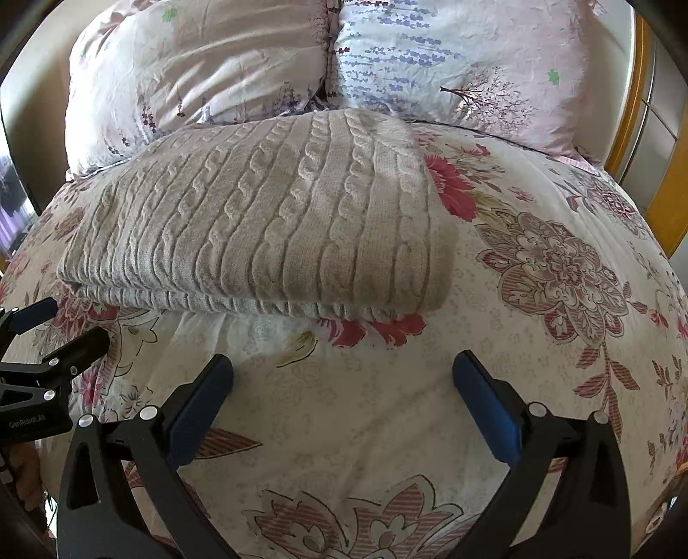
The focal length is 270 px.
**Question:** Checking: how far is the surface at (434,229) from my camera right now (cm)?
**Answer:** 9.6 cm

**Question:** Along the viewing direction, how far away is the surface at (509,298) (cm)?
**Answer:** 12.8 cm

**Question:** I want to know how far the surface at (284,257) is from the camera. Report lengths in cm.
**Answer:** 9.2 cm

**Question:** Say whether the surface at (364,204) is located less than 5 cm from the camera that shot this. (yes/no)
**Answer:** no

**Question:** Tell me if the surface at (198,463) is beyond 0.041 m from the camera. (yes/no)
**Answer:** yes

